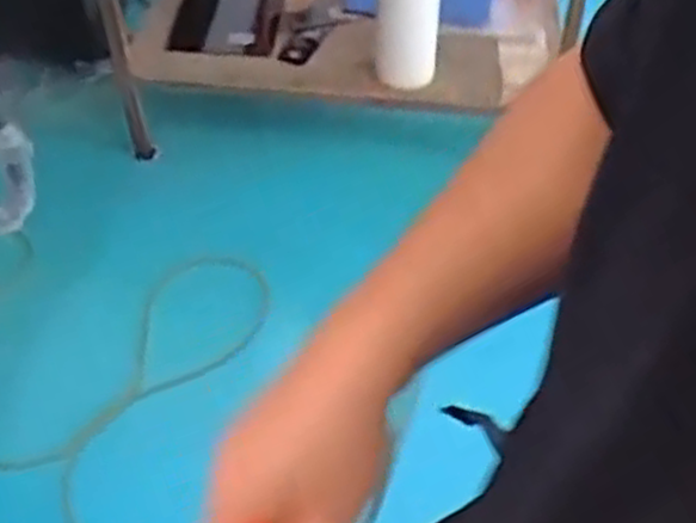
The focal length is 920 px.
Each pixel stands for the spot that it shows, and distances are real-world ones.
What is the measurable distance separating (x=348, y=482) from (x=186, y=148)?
1594 mm

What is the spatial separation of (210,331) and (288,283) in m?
0.572

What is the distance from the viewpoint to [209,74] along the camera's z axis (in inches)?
72.64

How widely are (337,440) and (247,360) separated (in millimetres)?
1276

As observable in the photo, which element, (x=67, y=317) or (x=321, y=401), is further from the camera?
(x=67, y=317)

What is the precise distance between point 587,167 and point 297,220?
5.747 ft

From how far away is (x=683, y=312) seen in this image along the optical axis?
0.257 meters

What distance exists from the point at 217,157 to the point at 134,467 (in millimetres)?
733

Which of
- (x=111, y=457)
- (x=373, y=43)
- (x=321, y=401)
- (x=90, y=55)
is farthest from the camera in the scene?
(x=90, y=55)

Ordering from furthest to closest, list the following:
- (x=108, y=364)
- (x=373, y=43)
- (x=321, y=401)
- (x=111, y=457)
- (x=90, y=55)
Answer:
(x=90, y=55) > (x=108, y=364) > (x=373, y=43) > (x=111, y=457) > (x=321, y=401)

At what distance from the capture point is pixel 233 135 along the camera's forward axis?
1973 millimetres

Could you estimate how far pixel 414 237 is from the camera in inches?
17.34

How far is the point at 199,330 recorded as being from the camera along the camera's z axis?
1648 mm

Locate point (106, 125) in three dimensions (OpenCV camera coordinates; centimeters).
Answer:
(-46.3, -26.1, 182.5)

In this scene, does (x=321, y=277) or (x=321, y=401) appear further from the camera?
(x=321, y=277)

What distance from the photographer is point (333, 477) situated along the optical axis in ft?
1.352

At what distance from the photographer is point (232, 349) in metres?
1.665

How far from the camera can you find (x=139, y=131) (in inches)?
73.63

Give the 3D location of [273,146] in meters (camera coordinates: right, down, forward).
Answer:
(-0.160, -0.250, 2.029)

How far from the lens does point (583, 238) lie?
31.4 centimetres

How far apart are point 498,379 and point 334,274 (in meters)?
1.700

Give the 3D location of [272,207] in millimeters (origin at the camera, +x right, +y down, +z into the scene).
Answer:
(-169, -123, 2109)

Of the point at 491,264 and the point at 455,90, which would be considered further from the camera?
the point at 455,90
